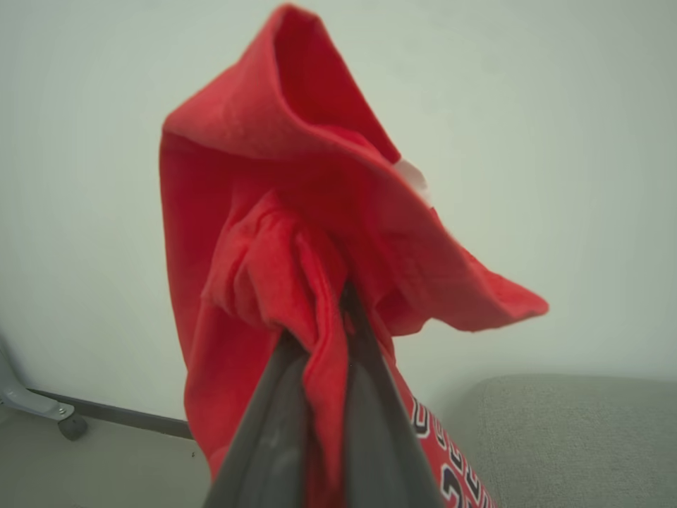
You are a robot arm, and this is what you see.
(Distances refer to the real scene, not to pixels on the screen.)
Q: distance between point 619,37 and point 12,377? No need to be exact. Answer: 1278 mm
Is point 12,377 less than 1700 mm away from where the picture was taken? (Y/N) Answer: Y
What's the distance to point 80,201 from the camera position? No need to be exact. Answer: 611 mm
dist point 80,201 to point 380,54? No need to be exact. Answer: 557 mm
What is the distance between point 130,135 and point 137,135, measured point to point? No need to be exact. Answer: 13 mm
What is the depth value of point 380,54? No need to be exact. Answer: 419 mm
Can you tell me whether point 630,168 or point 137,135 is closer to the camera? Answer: Point 630,168
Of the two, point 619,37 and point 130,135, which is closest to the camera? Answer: Point 619,37
